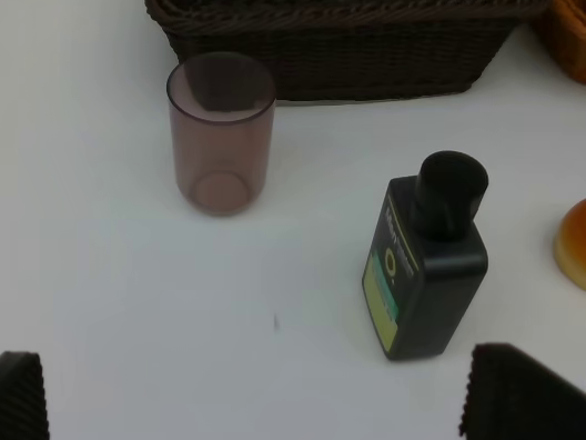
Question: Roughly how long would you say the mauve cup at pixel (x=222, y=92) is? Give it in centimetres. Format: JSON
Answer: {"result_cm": 10.9}

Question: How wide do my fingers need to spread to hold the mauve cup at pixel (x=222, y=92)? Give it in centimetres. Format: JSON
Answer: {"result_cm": 6.3}

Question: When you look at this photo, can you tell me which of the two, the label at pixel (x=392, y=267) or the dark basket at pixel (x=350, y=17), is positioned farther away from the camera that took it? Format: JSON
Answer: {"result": "dark basket"}

